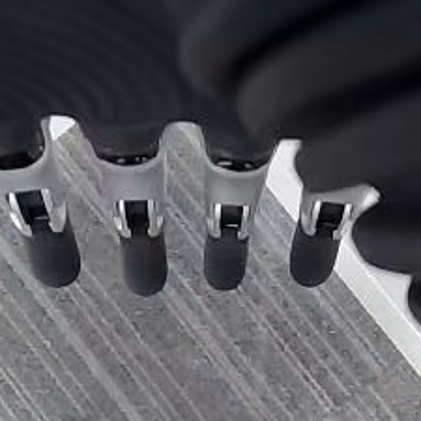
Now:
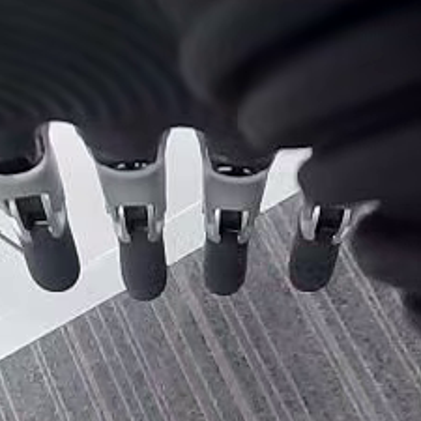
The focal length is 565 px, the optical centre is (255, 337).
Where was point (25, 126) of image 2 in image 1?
on the gripper
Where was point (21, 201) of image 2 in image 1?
on the gripper
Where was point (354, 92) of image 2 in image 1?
on the gripper
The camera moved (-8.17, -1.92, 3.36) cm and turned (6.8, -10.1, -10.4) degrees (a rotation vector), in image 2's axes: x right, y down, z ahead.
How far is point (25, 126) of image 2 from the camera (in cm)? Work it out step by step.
Match in image 1: it moves with the camera, so can't triangulate
Depth ≈ 10.1 cm
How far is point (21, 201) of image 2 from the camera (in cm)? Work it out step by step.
Match in image 1: it moves with the camera, so can't triangulate
Depth ≈ 14.2 cm
